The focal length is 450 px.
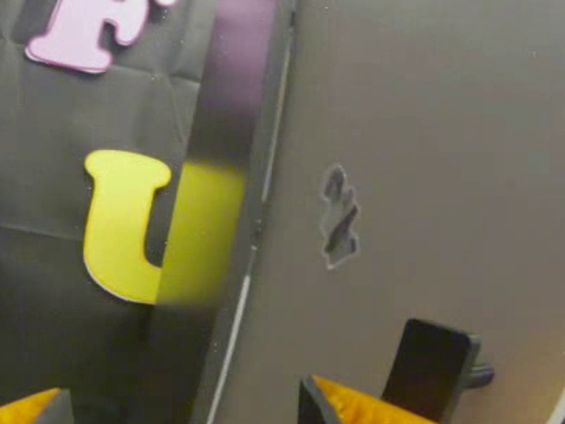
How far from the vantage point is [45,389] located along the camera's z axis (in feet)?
2.48

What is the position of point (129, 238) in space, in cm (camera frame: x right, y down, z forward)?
(-29.9, 6.4, 84.0)

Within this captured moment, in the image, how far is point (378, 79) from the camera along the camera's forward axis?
24.2cm

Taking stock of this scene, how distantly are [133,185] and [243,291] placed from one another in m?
0.58

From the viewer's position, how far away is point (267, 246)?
0.33m

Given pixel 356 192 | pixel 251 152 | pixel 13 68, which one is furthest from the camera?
pixel 13 68

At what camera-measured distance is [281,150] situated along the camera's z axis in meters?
0.35

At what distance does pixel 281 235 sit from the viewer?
1.038 feet

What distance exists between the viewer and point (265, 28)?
0.36 metres

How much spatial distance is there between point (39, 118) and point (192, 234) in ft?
1.78

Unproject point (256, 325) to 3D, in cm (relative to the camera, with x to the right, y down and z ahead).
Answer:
(-1.6, 9.6, 31.9)

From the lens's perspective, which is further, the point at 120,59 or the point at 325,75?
the point at 120,59

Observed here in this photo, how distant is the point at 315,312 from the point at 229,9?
17.40 inches

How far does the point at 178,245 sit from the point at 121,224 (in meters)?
0.37

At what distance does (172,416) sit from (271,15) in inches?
17.33

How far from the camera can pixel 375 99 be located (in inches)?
9.50

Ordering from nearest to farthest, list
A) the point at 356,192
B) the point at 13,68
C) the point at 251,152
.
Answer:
the point at 356,192, the point at 251,152, the point at 13,68

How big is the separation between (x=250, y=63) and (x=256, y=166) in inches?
4.81

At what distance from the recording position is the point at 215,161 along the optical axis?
0.44 m

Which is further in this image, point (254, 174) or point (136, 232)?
point (136, 232)

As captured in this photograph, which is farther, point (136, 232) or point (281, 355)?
point (136, 232)

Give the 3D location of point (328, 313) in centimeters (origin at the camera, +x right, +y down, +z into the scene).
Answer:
(2.8, 6.4, 24.3)

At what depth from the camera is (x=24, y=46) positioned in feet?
2.45
